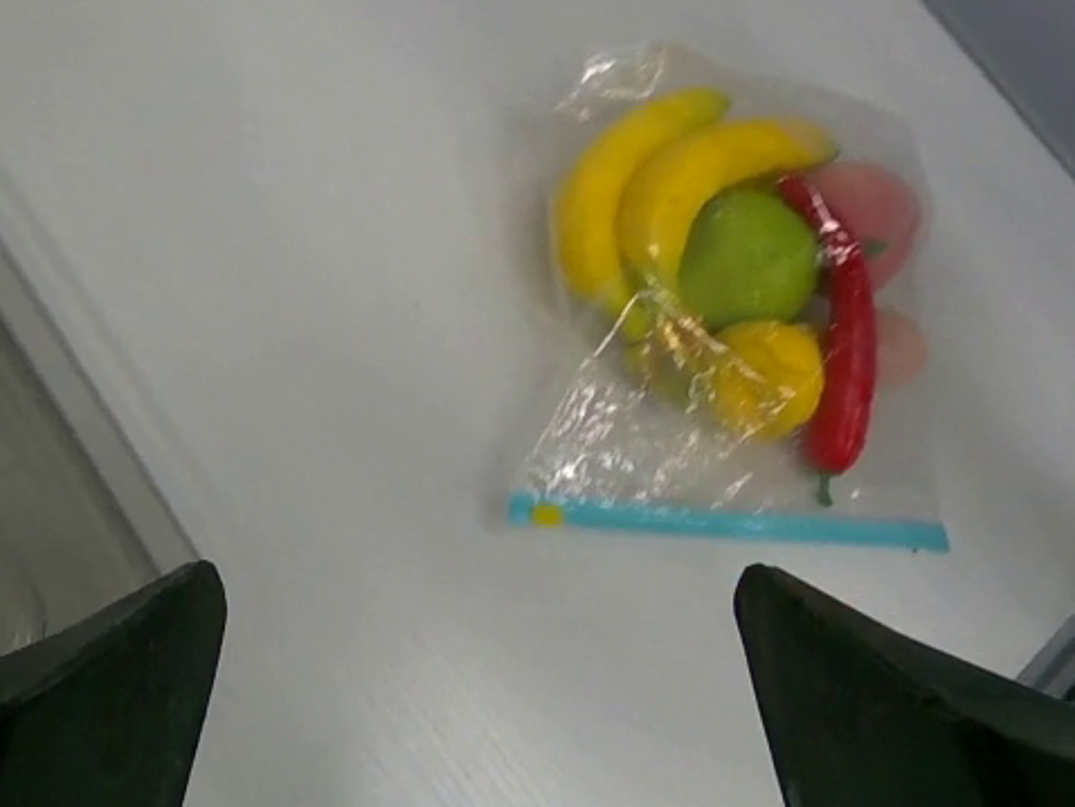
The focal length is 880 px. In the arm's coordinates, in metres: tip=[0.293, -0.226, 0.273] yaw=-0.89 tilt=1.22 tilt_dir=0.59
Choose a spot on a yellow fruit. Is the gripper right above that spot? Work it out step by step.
Yellow fruit: pixel (716, 156)
Spot straight below the gripper: (346, 712)
Offset right in the picture ~ 0.162 m
Offset up in the picture ~ 0.275 m
Picture right, in the arm's axes = (cos(yaw), sin(yaw)) = (cos(-0.89), sin(-0.89)) = (0.629, -0.777)
Picture up, in the arm's axes = (-sin(yaw), cos(yaw)) = (0.777, 0.629)
Move = offset right * picture right + offset up * picture up = 0.162 * (0.629, -0.777) + 0.275 * (0.777, 0.629) = (0.316, 0.047) m
New position = tip + move = (0.293, -0.226) + (0.316, 0.047) = (0.609, -0.179) m
Length of the move = sqrt(0.316**2 + 0.047**2) = 0.319 m
Lined up (within 0.02 m)? 0.319 >= 0.02, so no
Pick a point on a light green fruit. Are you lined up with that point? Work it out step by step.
Light green fruit: pixel (752, 255)
Spot straight below the gripper: (346, 712)
Offset right in the picture ~ 0.184 m
Offset up in the picture ~ 0.228 m
Picture right, in the arm's axes = (cos(yaw), sin(yaw)) = (cos(-0.89), sin(-0.89)) = (0.629, -0.777)
Picture up, in the arm's axes = (-sin(yaw), cos(yaw)) = (0.777, 0.629)
Move = offset right * picture right + offset up * picture up = 0.184 * (0.629, -0.777) + 0.228 * (0.777, 0.629) = (0.293, 0.000) m
New position = tip + move = (0.293, -0.226) + (0.293, 0.000) = (0.586, -0.226) m
Length of the move = sqrt(0.293**2 + 0.000**2) = 0.293 m
Lined up (within 0.02 m)? 0.293 >= 0.02, so no
